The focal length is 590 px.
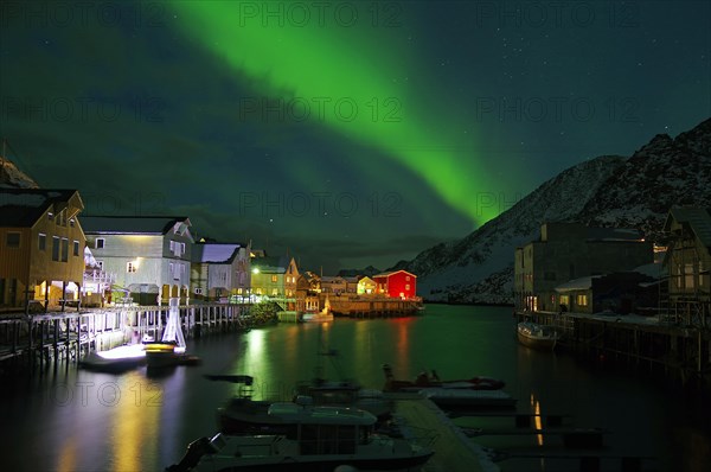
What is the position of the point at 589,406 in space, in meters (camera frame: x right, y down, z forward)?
(14.38, 10.45, 36.31)

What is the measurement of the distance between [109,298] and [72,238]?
60.0 feet

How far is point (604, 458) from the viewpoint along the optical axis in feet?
76.1

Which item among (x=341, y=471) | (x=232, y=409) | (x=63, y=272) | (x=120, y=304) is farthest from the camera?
(x=120, y=304)

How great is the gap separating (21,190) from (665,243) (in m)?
57.2

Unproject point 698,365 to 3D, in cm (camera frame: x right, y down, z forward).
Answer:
(2264, 856, 3900)

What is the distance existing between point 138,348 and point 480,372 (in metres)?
30.8

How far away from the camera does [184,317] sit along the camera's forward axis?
79.9 meters

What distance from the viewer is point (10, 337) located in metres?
45.2

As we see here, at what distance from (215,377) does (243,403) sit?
3.40 m

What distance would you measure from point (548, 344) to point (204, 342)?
40944 mm

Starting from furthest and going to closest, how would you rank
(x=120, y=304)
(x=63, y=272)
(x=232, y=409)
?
(x=120, y=304) > (x=63, y=272) > (x=232, y=409)

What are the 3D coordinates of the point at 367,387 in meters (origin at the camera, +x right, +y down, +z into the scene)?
(0.91, 11.05, 43.22)

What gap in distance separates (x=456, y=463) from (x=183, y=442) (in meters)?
13.4

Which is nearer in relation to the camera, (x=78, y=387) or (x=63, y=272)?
(x=78, y=387)

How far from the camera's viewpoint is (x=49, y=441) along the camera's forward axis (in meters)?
26.5

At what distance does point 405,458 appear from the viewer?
60.4 ft

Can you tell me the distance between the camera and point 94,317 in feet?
185

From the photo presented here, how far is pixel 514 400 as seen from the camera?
3394 cm

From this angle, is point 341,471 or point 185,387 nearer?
point 341,471

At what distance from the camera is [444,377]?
5122cm

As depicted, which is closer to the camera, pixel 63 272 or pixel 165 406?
pixel 165 406

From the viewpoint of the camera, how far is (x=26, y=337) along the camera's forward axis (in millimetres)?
47594
